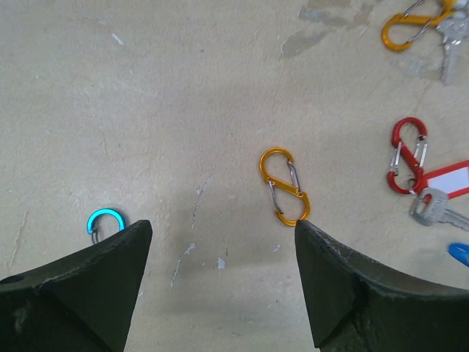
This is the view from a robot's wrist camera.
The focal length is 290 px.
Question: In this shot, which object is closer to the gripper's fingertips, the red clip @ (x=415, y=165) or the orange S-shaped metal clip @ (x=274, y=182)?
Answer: the orange S-shaped metal clip

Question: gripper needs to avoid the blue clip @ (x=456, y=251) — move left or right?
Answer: left

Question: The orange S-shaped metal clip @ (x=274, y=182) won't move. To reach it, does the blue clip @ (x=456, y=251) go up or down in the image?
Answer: up

